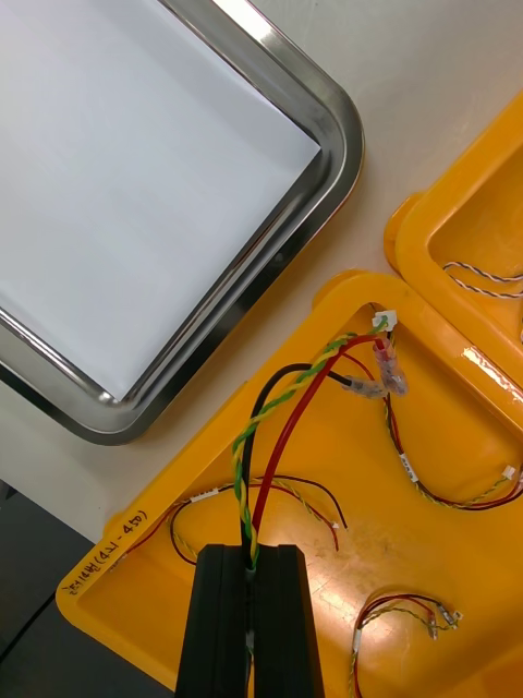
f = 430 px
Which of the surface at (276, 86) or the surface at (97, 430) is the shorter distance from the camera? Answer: The surface at (276, 86) is closer to the camera.
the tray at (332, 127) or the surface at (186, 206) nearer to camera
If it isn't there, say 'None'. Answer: The tray at (332, 127) is nearer the lens.
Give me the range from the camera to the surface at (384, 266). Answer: About 266mm from the camera.
